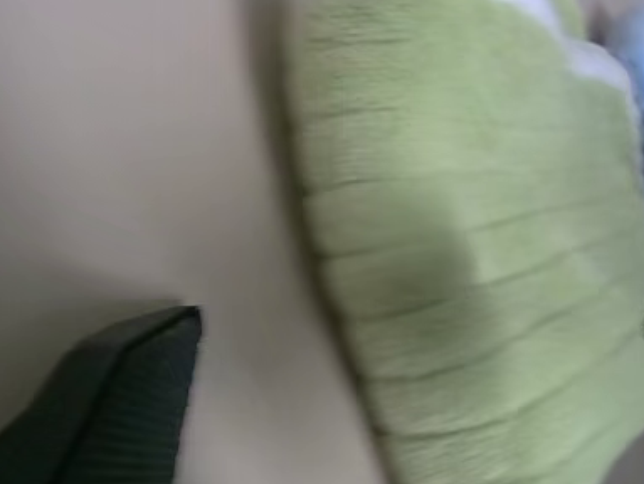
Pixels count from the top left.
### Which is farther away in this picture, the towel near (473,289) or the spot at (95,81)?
The towel near (473,289).

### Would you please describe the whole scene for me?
A soft, light green fabric item with parallel creased lines lies across the right side of a plain, pale surface. A dark, ridged gripper finger pokes in at the lower left, and bits of white and blue show at the upper right. The picture is rather blurry, and a shadow falls across part of the fabric.

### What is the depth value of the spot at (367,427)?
Roughly 12.1 centimetres.

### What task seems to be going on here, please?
The gripper seems to be handling or approaching a soft fabric item lying on a pale surface.

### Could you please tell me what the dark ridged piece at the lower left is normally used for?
Gripping and holding objects

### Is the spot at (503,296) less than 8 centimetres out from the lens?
No.

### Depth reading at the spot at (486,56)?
Roughly 13.4 centimetres.

